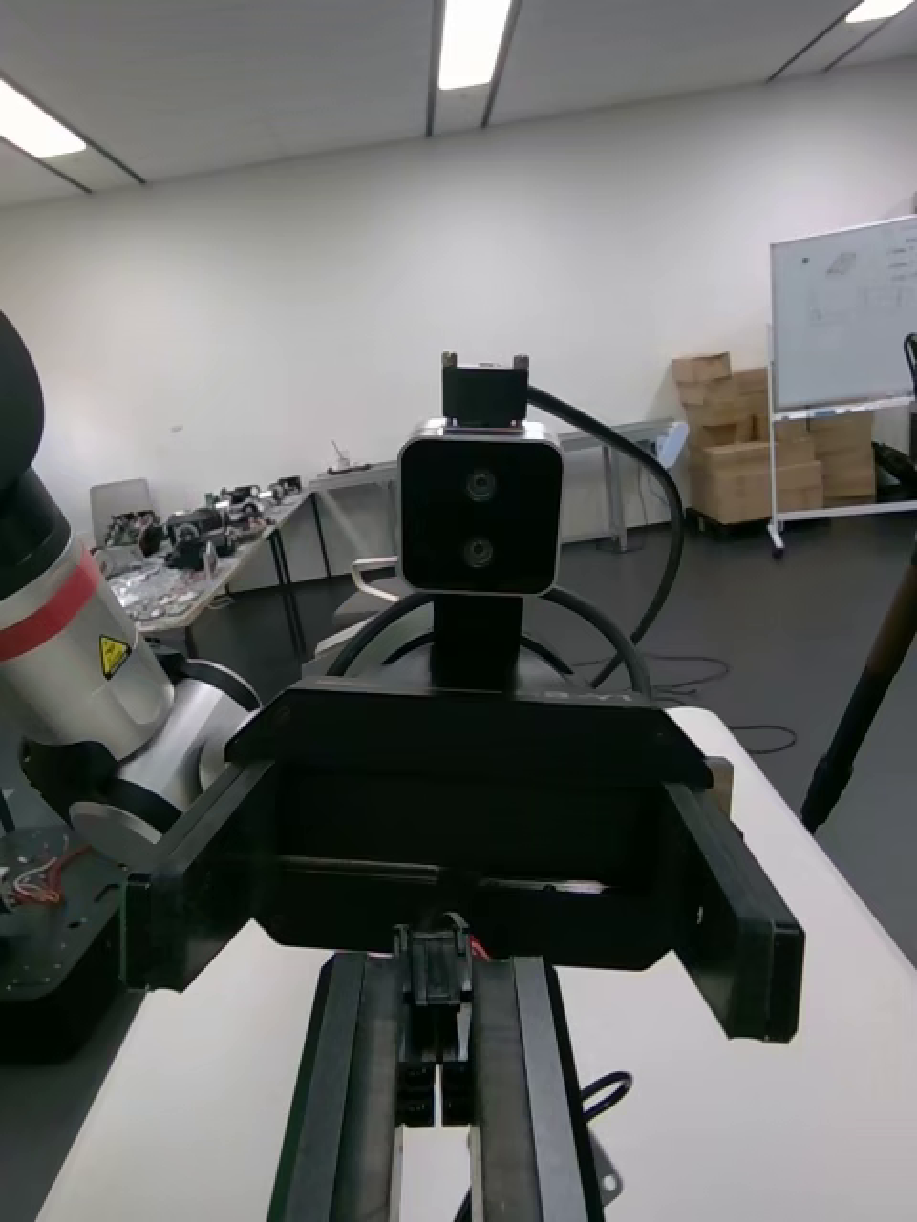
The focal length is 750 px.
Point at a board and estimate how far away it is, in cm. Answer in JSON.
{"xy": [845, 316], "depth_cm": 392.3}
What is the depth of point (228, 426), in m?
4.807
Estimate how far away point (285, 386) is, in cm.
474.9
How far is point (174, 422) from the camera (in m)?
4.796
